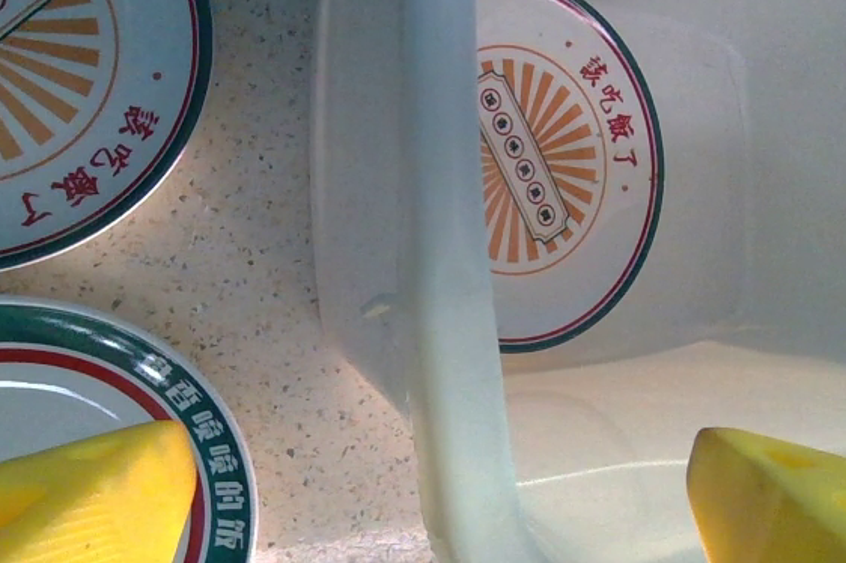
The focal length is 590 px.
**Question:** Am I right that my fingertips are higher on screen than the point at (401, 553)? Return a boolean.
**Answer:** true

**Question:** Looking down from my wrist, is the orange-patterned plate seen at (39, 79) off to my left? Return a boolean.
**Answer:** true

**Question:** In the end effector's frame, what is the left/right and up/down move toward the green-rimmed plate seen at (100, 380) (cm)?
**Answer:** left by 12.8 cm / down by 7.3 cm

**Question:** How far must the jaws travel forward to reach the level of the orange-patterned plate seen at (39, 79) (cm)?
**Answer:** approx. 14.9 cm

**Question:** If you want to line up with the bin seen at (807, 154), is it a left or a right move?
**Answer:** right

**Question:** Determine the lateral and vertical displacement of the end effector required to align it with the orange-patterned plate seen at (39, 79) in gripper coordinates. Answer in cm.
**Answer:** left by 14.9 cm / up by 2.9 cm

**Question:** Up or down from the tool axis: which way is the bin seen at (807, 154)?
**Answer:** down

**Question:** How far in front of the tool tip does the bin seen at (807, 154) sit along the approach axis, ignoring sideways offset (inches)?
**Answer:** approx. 10.5 in

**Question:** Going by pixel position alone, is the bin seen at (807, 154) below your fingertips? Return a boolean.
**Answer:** false

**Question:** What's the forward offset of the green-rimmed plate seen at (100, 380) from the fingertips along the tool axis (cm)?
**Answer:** approx. 10.2 cm

